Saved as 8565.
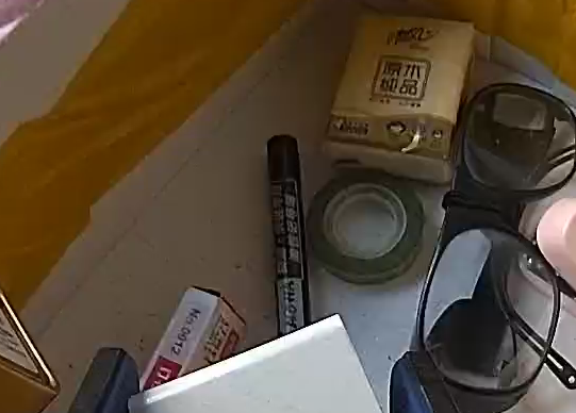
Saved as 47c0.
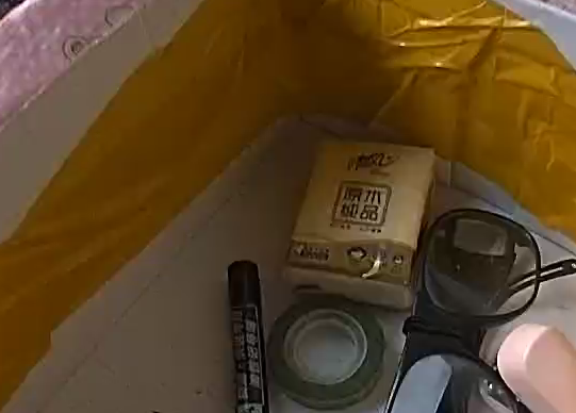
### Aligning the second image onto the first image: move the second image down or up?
up

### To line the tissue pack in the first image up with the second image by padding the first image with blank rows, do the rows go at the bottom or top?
top

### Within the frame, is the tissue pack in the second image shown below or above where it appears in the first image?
below

